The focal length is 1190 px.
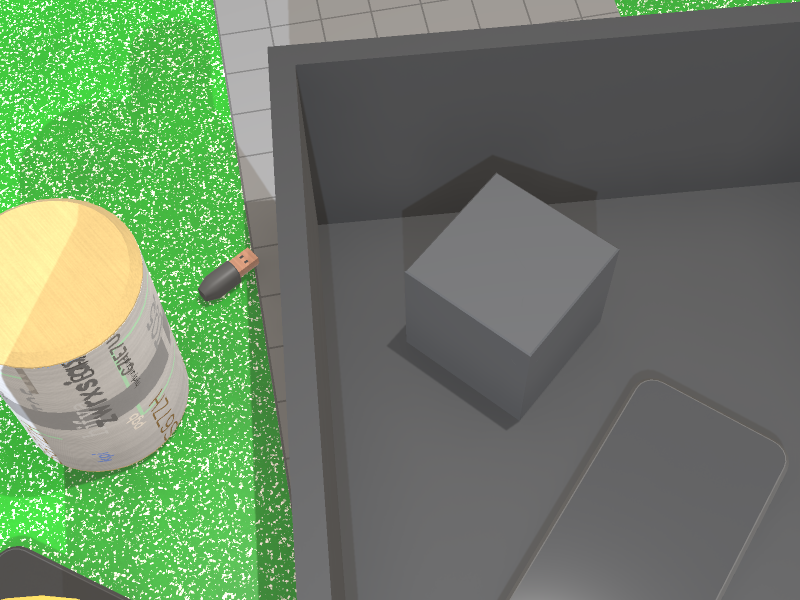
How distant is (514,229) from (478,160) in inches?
2.30

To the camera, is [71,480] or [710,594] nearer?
[710,594]

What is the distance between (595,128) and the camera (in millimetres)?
533

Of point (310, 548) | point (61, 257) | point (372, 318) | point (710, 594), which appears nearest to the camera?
point (310, 548)

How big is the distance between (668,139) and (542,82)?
79 millimetres

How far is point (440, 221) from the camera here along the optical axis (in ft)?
1.899

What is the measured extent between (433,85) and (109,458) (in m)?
0.209

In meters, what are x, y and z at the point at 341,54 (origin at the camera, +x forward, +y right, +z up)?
(0.480, -0.024, 0.099)

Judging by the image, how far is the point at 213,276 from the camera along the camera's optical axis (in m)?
0.554

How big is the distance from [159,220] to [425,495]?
195mm

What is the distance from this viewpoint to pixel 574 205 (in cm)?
58.2

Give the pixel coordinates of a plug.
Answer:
(227, 275)

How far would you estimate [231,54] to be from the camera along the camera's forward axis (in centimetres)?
63.8

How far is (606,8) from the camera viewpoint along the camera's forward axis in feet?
2.130

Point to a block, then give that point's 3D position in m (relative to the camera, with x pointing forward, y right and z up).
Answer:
(507, 294), at (0.484, 0.044, 0.002)

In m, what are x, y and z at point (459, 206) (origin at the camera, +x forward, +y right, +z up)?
(0.577, 0.029, 0.045)

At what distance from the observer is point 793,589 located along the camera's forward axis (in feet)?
1.597

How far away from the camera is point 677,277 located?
56.1 cm

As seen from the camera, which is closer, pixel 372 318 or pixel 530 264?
pixel 530 264
